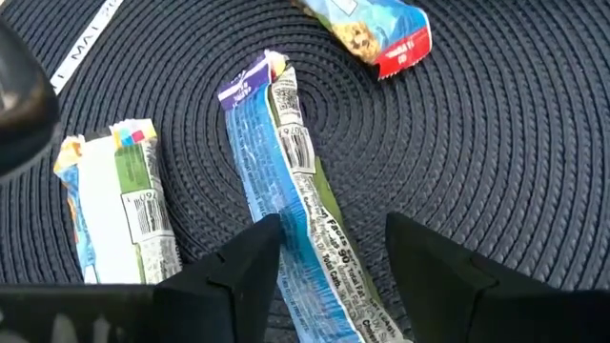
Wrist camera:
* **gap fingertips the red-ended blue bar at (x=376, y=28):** 8.4 cm
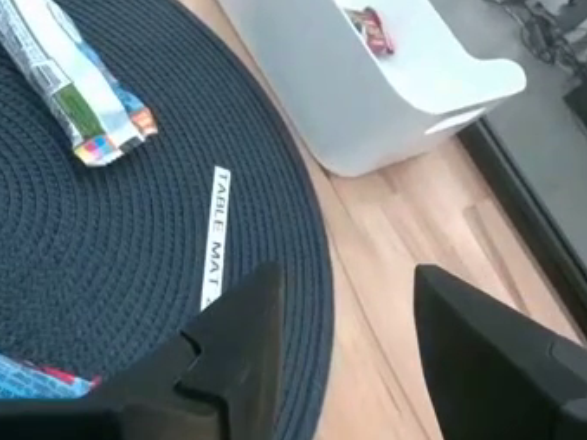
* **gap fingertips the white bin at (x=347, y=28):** 21.5 cm
